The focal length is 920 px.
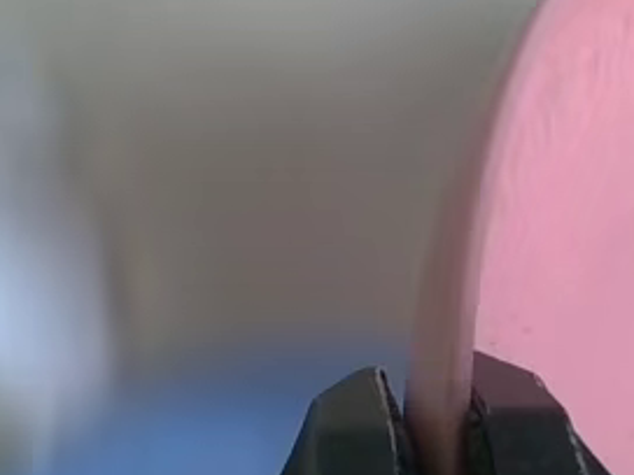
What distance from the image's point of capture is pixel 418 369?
0.083 m

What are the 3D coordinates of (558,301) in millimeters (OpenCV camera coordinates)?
(34, 9, 131)

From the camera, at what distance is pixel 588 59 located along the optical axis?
146 mm

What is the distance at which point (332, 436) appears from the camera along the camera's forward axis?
7.4cm

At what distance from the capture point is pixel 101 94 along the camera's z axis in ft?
0.645

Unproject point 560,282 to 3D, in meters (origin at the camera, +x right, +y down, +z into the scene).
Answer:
(0.035, 0.007, 0.132)

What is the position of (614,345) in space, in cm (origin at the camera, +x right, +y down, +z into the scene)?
(4.4, 1.6, 13.6)

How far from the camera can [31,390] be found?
0.541 ft

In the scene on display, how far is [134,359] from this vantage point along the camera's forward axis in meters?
0.179

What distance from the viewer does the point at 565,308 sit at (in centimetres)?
13.1

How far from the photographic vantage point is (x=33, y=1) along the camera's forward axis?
194 millimetres

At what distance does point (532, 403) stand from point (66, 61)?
0.146 meters

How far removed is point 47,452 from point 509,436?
11.2 cm

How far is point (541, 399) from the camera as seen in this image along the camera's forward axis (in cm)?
7.7
